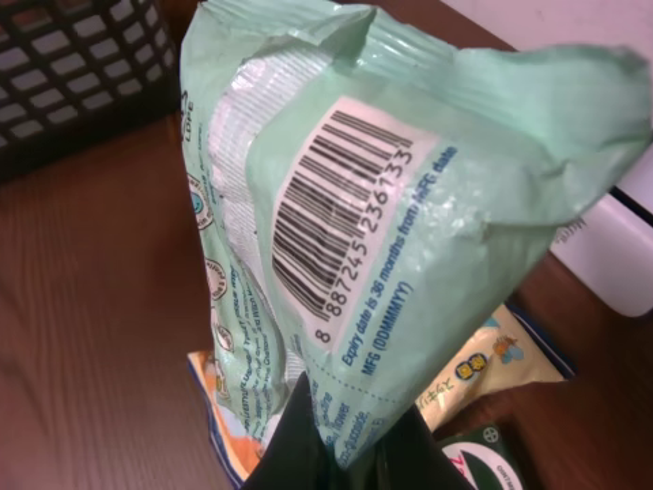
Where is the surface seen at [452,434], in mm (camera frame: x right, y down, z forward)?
(80, 120, 277)

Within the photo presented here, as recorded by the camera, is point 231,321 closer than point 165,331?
Yes

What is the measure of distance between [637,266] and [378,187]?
0.272 m

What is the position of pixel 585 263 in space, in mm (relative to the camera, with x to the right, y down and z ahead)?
(180, 13, 301)

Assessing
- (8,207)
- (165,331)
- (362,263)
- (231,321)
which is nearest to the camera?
(362,263)

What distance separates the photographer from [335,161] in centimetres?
6.7

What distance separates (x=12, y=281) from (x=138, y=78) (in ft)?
0.722

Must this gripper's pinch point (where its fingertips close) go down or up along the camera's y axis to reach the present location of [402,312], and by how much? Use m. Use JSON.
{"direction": "up", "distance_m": 0.025}

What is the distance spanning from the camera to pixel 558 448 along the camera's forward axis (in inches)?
10.39

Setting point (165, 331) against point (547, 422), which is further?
point (165, 331)

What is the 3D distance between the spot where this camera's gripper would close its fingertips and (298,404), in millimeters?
20

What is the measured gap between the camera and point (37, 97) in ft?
1.307

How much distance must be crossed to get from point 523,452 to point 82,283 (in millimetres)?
365

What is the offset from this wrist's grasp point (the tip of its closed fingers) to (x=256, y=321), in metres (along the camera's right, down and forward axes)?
(-0.021, -0.013, 0.026)

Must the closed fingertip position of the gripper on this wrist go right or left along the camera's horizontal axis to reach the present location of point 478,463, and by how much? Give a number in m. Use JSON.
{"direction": "right", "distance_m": 0.084}

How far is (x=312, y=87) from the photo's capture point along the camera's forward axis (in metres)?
0.076

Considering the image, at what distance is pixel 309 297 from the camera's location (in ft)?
0.229

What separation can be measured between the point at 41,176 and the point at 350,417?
0.511 metres

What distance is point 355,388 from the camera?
6.6 centimetres

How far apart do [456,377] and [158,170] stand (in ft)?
1.123

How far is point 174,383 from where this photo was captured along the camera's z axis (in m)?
0.325

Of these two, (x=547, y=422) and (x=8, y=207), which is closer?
(x=547, y=422)

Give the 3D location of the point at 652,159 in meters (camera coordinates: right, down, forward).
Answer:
(0.206, -0.054, 0.273)

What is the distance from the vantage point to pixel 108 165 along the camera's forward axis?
45.9 centimetres

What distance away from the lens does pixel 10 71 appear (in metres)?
0.372

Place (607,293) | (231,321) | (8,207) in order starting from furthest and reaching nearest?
1. (8,207)
2. (607,293)
3. (231,321)

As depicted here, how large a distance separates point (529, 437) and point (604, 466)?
4.2 centimetres
